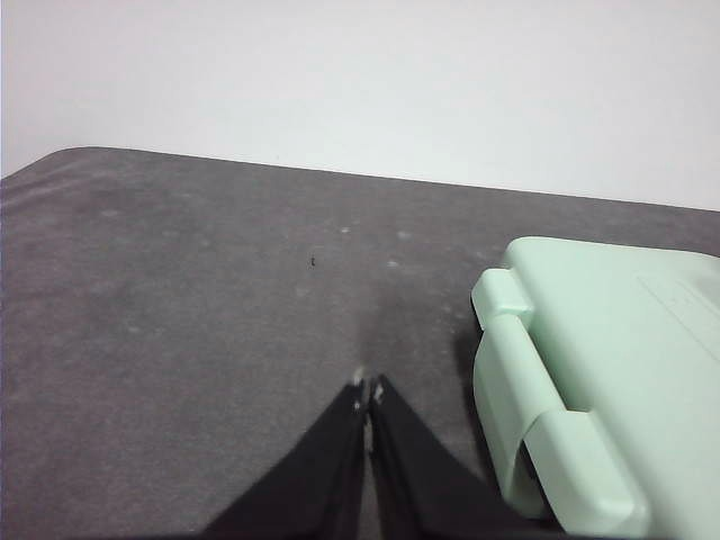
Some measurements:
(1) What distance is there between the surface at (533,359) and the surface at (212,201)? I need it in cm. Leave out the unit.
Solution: 42.0
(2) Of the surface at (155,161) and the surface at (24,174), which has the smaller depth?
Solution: surface at (24,174)
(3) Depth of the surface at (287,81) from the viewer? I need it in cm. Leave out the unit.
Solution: 65.7
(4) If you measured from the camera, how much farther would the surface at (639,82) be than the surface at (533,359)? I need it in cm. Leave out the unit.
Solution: 41.9
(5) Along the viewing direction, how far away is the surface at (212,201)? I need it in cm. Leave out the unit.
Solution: 56.5
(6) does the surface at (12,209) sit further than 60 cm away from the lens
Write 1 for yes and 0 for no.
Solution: 0
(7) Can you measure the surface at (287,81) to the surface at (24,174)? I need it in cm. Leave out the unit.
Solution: 32.1
